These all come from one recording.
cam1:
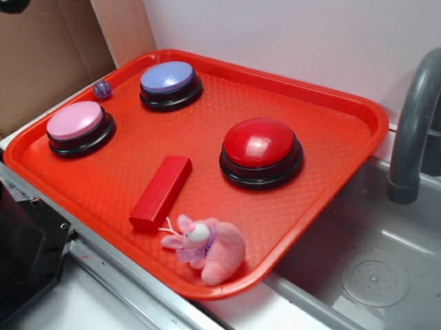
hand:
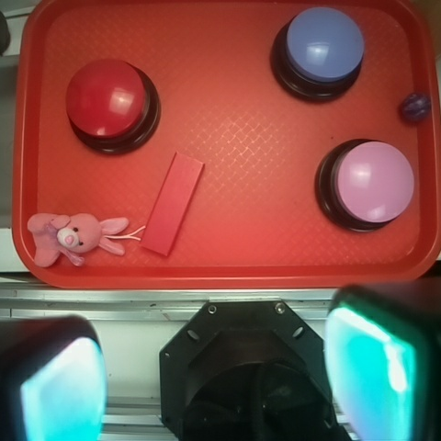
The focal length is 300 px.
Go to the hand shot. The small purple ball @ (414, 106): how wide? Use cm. about 2.8 centimetres
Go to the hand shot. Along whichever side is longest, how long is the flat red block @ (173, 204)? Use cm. about 9.1 centimetres
